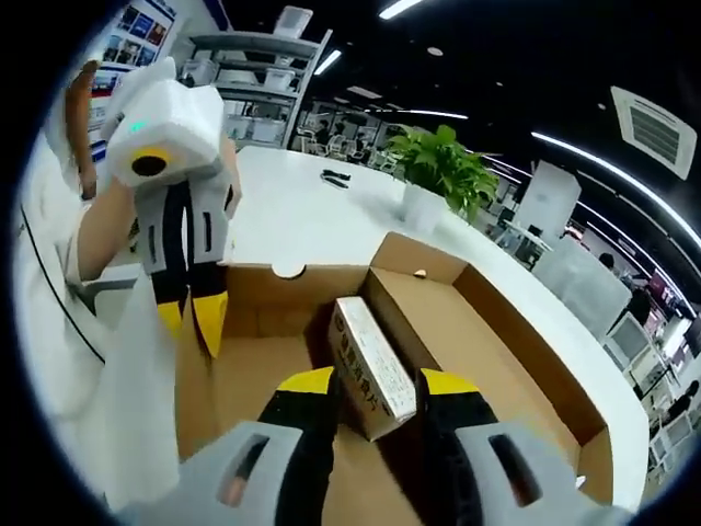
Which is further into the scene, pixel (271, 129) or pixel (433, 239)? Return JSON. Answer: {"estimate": "pixel (271, 129)"}
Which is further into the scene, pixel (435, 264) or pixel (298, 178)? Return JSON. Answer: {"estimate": "pixel (298, 178)"}
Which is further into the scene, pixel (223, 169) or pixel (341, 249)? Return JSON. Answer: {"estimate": "pixel (341, 249)"}
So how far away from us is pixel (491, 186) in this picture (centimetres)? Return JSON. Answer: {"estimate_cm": 59.5}
